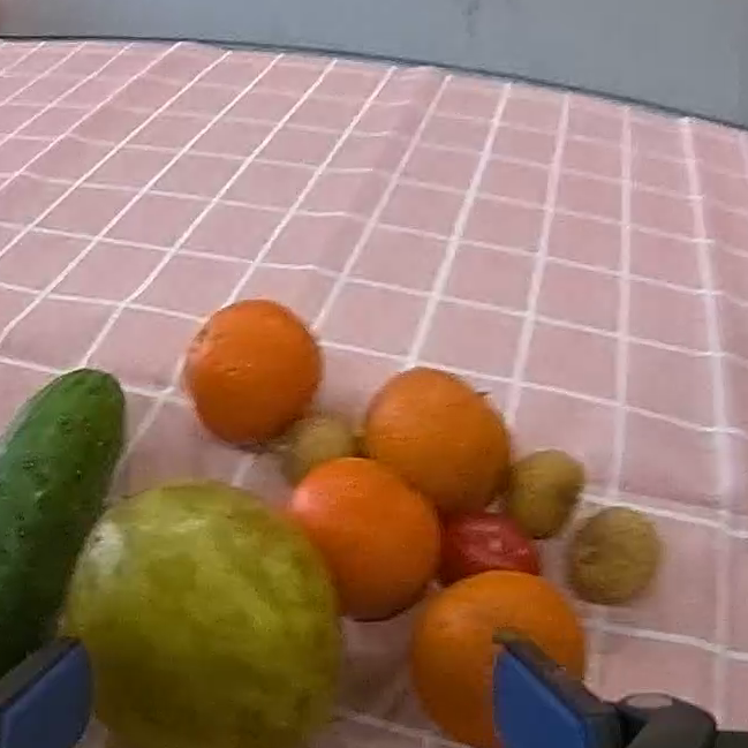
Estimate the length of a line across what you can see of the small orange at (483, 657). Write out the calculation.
True size ≈ 4.3 cm
Edge pixels: (424, 709), (559, 592)
Apparent size = √((559 - 424)² + (709 - 592)²) = 179 px
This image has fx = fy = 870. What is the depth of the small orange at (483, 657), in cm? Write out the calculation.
Depth = focal length × true size / apparent size = 870 × 4.3 / 179 = 20.9 cm
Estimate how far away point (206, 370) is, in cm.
26.4
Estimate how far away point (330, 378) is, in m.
0.304
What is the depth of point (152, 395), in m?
0.301
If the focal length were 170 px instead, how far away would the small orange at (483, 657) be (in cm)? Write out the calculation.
Depth = focal length × true size / apparent size = 170 × 4.3 / 179 = 4.1 cm
